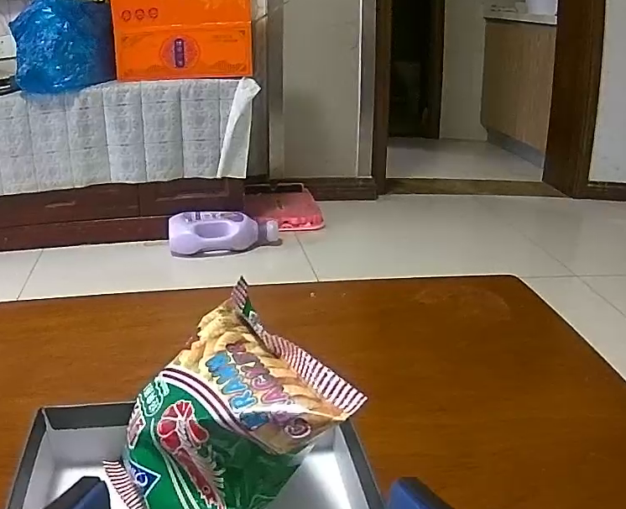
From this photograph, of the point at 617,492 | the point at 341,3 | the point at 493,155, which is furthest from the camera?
the point at 493,155

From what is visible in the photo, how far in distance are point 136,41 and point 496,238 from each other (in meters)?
1.33

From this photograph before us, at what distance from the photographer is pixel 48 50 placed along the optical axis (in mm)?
1630

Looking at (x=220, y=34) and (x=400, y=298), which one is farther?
(x=220, y=34)

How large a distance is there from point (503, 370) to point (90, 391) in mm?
303

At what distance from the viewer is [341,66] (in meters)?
2.23

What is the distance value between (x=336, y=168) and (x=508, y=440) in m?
2.05

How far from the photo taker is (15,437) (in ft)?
1.15

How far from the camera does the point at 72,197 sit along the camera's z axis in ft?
5.93

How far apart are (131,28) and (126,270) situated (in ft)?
2.34

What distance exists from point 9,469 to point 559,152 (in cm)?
290.9

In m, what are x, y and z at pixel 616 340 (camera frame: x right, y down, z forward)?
(0.807, 0.201, 1.492)

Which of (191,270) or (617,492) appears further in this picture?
(191,270)

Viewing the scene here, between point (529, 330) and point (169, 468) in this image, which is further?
point (529, 330)

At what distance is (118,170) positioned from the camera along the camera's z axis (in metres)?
1.80

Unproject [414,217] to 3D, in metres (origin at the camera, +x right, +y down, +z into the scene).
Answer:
(0.366, -0.138, 2.231)

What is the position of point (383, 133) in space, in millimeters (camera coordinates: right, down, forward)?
(277, -471, 2390)

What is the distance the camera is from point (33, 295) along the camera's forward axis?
154.2 centimetres

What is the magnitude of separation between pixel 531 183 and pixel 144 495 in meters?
2.91

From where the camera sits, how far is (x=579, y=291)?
5.770 ft

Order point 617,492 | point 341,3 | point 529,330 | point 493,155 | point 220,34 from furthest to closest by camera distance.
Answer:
point 493,155 > point 341,3 > point 220,34 > point 529,330 > point 617,492

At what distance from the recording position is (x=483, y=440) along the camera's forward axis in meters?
0.37

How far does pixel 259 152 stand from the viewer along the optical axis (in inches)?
89.35
